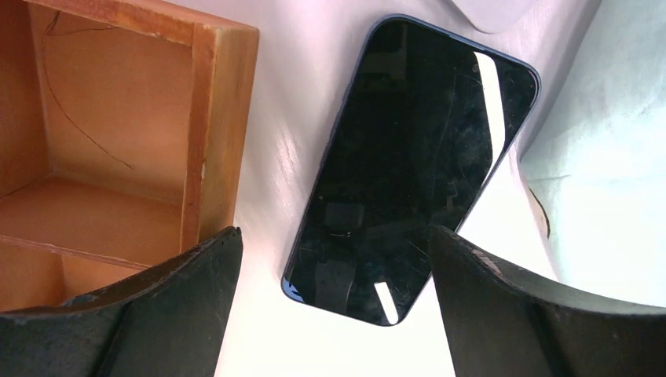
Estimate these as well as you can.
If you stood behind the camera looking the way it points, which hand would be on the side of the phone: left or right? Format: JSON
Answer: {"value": "right"}
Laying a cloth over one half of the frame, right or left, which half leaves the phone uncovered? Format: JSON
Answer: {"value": "left"}
